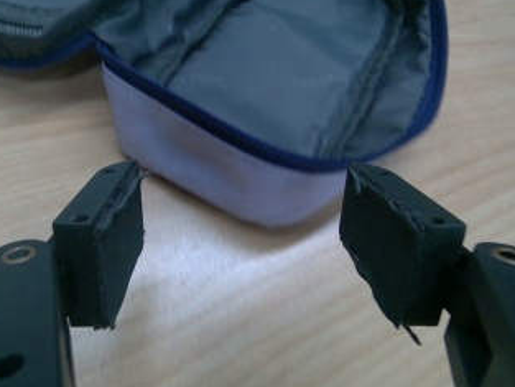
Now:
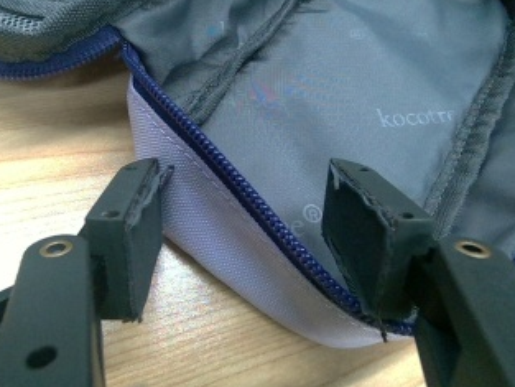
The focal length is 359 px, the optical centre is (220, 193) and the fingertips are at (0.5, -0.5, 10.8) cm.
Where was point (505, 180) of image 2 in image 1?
[384, 114]
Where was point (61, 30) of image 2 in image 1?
[56, 34]
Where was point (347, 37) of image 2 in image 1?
[268, 30]
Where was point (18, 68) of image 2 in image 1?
[27, 62]
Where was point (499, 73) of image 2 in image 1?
[381, 46]
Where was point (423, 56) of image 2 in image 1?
[325, 39]
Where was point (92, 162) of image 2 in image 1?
[81, 123]
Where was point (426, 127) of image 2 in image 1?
[329, 86]
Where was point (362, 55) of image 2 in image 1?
[279, 41]
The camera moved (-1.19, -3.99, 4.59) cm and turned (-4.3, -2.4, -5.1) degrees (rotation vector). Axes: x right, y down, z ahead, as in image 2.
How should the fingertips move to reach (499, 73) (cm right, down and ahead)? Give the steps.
Same point in image 1: (381, 46)
Lens distortion: small
Corrected for the turn = (381, 46) rotated by (4.3, 2.4, 5.1) degrees = (420, 27)
Shift in x = 420 - 499 = -79 px
Pixels from centre = 420 - 220 = 200 px
Depth = (focal length * move right - pixels from centre * move ahead) / shift = (359 * (-1.19) - 200 * 4.59) / (-79) = (-427.21 - 918) / (-79) = -1345.21 / (-79) = 17.0 cm
Right of the camera: about 13.4 cm
Down from the camera: about -5.7 cm
From the fingertips = (right, down, depth) - fingertips = (13.4, -5.7, 17.0) - (0.5, -0.5, 10.8) = (12.9, -5.2, 6.2) cm
If I closed now, would that point be between the fingertips? no
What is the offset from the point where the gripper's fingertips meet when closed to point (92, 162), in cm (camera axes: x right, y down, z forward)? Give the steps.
Same point in image 1: (81, 123)
Lens distortion: small
Corrected for the turn = (81, 123) rotated by (4.3, 2.4, 5.1) degrees = (104, 84)
Shift in y = 84 - 162 = -78 px
Pixels from centre = 84 - 193 = -109 px
Depth = (focal length * move down - pixels from centre * move ahead) / shift = (359 * (-3.99) - (-109) * 4.59) / (-78) = (-1432.41 - (-500.31)) / (-78) = -932.1 / (-78) = 12.0 cm
Right of the camera = (x - centre x) * depth / focal length = (92 - 220) * 12.0 / 359 = -4.3 cm
Down from the camera = (y - centre y) * depth / focal length = (162 - 193) * 12.0 / 359 = -1.0 cm
From the fingertips = (right, down, depth) - fingertips = (-4.3, -1.0, 12.0) - (0.5, -0.5, 10.8) = (-4.8, -0.5, 1.2) cm
If I closed now, would that point be between the fingertips? maybe
